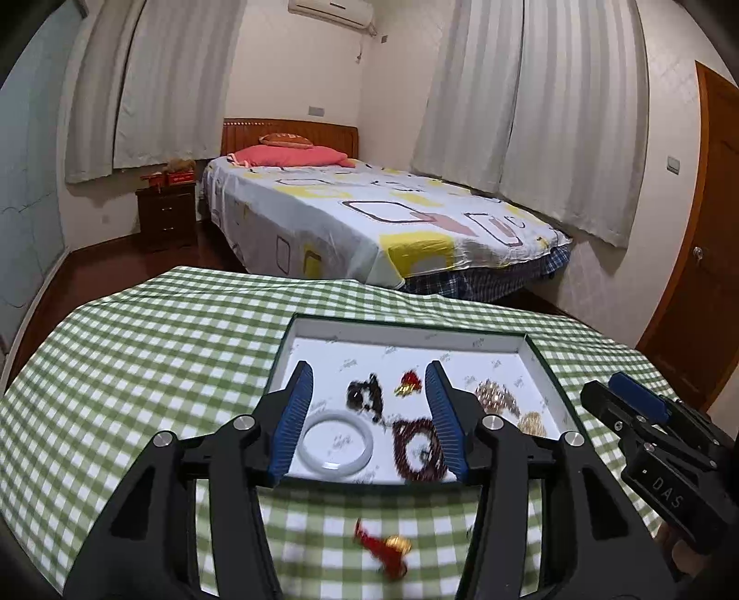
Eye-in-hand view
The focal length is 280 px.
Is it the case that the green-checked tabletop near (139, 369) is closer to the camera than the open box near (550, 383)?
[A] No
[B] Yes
[B] Yes
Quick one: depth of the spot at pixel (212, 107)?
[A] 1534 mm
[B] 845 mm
[A] 1534 mm
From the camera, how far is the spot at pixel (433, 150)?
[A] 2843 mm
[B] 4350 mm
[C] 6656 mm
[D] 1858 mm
[D] 1858 mm
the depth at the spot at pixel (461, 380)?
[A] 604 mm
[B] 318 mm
[B] 318 mm
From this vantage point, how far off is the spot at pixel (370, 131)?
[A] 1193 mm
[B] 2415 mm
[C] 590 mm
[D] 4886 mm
[B] 2415 mm
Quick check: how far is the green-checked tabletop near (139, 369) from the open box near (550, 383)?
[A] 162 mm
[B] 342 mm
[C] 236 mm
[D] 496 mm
[D] 496 mm
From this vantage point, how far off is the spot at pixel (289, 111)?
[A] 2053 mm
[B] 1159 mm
[A] 2053 mm
